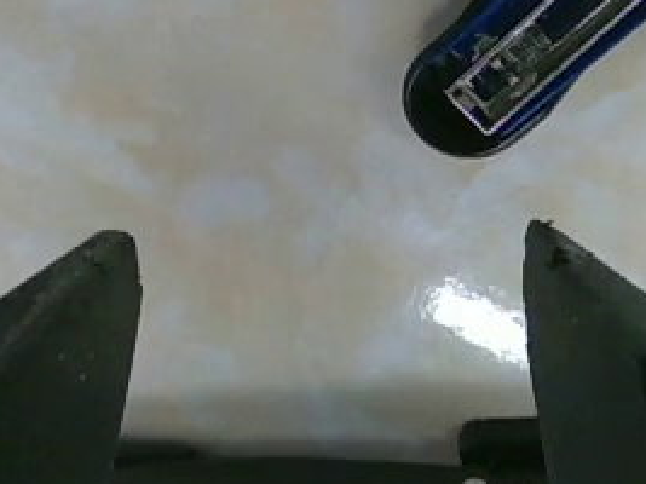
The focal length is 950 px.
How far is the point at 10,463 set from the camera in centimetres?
9.6

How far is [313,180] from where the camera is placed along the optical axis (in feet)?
0.768

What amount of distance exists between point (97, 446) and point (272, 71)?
12.0 cm

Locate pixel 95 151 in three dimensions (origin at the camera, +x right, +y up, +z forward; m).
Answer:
(-0.060, 0.024, 0.246)

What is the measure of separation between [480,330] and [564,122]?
57 millimetres

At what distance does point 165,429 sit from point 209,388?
0.80 inches

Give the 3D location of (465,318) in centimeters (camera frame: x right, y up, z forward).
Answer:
(3.5, -1.8, 23.8)

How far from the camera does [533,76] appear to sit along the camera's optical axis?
181 millimetres

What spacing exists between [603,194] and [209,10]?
4.04 inches

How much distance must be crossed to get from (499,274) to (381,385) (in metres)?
0.045

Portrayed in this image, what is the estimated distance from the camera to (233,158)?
0.237 meters

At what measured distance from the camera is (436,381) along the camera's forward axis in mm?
246

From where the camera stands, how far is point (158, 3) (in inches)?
8.93

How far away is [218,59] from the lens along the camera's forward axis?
0.750 feet

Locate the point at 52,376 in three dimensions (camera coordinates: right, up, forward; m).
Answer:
(-0.030, -0.015, 0.108)

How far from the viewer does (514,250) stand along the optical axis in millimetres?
228

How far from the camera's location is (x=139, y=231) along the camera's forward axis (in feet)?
0.827

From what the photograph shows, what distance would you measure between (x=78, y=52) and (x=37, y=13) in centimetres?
1.5
